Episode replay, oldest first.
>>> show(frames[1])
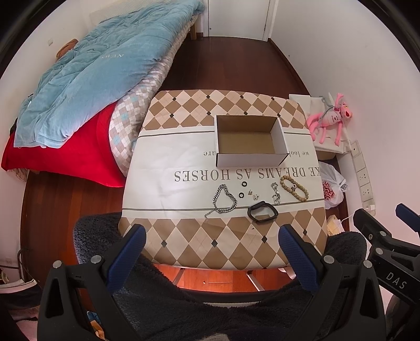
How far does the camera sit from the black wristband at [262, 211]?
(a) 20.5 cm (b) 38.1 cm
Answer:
b
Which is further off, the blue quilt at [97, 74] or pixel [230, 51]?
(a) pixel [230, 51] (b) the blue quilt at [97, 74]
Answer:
a
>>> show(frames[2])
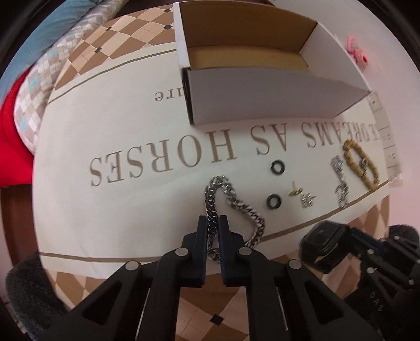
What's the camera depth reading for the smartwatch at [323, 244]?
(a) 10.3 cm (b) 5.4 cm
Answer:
a
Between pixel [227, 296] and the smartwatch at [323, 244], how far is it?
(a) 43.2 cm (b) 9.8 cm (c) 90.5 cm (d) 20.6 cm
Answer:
b
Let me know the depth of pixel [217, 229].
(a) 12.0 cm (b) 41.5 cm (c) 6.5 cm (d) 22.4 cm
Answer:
a
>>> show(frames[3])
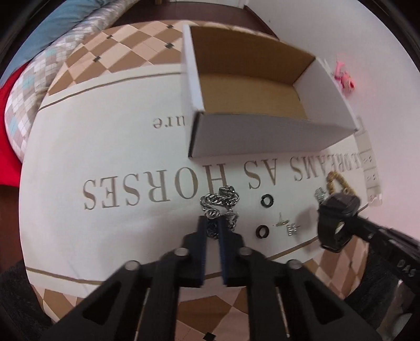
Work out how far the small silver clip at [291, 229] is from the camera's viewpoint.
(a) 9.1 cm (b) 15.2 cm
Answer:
b
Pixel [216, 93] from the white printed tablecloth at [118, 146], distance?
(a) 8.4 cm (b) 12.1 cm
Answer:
b
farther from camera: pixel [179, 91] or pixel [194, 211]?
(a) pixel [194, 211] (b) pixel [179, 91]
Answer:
b
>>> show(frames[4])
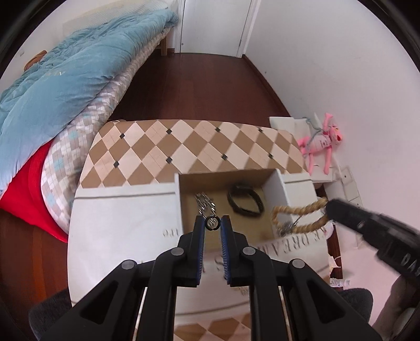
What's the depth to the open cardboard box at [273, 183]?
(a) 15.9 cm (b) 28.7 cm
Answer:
b
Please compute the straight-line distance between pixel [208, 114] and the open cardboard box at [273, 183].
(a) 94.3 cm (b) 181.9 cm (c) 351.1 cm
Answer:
a
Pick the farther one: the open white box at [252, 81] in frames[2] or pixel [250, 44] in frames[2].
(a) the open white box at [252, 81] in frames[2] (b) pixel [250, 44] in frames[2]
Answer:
b
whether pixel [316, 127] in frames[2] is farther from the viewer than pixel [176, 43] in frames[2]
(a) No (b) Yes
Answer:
b
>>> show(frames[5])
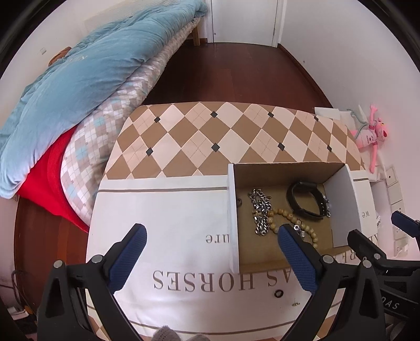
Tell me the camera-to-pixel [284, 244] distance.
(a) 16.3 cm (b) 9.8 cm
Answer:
b
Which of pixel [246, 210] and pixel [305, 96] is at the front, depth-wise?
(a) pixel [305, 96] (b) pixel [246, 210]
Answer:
b
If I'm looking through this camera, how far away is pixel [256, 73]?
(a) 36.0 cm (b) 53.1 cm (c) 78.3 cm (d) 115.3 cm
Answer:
d
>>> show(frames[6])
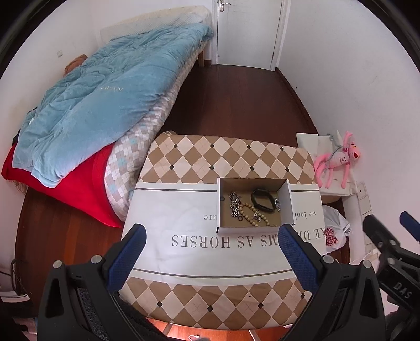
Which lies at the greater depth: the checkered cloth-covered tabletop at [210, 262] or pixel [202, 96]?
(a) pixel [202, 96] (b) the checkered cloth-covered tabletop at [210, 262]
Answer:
a
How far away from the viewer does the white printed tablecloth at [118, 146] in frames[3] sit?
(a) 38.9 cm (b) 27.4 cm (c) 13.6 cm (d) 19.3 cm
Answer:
c
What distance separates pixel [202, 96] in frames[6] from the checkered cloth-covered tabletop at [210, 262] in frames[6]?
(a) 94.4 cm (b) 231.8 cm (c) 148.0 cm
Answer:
c
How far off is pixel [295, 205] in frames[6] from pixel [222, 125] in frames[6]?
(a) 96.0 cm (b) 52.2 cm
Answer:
a
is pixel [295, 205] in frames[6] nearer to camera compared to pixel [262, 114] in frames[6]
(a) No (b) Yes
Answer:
b
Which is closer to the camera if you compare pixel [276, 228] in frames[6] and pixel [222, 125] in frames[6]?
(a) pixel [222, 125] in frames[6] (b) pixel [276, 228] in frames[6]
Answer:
b
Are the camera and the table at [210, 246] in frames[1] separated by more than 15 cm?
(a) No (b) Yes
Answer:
b
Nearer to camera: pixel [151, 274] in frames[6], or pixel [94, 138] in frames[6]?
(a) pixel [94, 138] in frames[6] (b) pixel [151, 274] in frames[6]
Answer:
b
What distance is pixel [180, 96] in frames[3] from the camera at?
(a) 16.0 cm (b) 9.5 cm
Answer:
a
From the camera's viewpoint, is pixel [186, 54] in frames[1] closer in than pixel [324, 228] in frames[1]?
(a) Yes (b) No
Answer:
b
